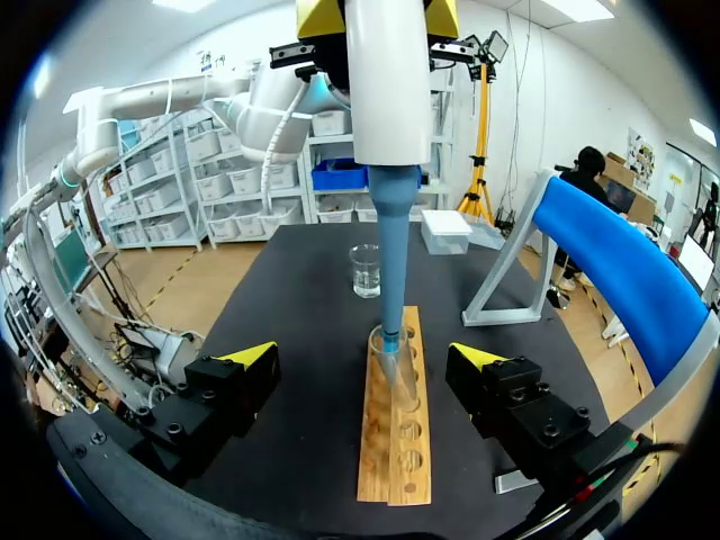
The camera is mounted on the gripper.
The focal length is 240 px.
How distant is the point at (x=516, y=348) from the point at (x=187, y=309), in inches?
79.1
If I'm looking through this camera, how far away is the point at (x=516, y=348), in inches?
12.5
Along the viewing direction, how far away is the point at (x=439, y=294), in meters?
0.446
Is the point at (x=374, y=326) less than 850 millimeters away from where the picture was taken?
Yes
